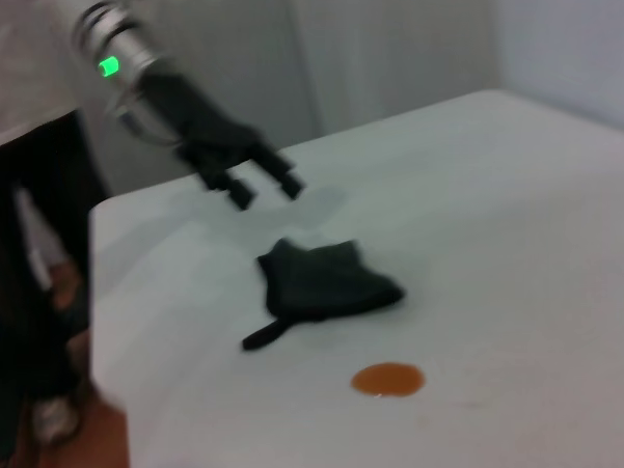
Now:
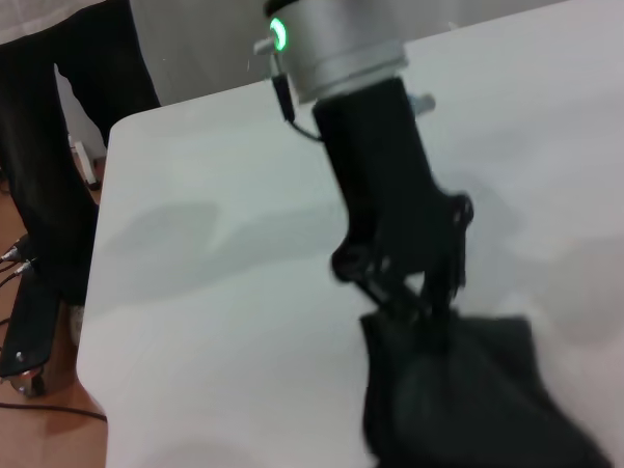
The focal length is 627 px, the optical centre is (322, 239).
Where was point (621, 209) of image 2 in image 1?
[509, 229]
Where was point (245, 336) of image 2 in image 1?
[227, 340]
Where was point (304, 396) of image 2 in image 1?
[278, 373]
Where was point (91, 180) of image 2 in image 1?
[48, 285]
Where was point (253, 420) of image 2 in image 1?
[239, 392]
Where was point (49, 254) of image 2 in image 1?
[8, 355]
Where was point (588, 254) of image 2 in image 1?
[486, 261]
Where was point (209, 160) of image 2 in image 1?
[182, 223]
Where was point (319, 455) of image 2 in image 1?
[293, 407]
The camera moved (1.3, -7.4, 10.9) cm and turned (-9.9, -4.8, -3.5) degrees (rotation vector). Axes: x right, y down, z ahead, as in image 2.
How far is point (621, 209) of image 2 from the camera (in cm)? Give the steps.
Match in image 1: (509, 229)
Lens distortion: small
With the camera's turn undone = (509, 229) rotated by (9.9, 4.8, 3.5) degrees = (575, 131)
Disparity in y = 131 - 209 = -78 px
Pixels from centre = 131 - 239 = -108 px
Depth = (focal length * move down - pixels from centre * move ahead) / disparity = (627 * (-7.4) - (-108) * 10.9) / (-78) = (-4639.8 - (-1177.2)) / (-78) = -3462.6 / (-78) = 44.4 cm
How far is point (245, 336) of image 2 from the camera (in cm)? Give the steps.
Match in image 1: (227, 340)
Lens distortion: small
With the camera's turn undone = (227, 340) rotated by (9.9, 4.8, 3.5) degrees = (279, 226)
Disparity in y = 226 - 336 = -110 px
Pixels from centre = 226 - 239 = -13 px
Depth = (focal length * move down - pixels from centre * move ahead) / disparity = (627 * (-7.4) - (-13) * 10.9) / (-110) = (-4639.8 - (-141.7)) / (-110) = -4498.1 / (-110) = 40.9 cm
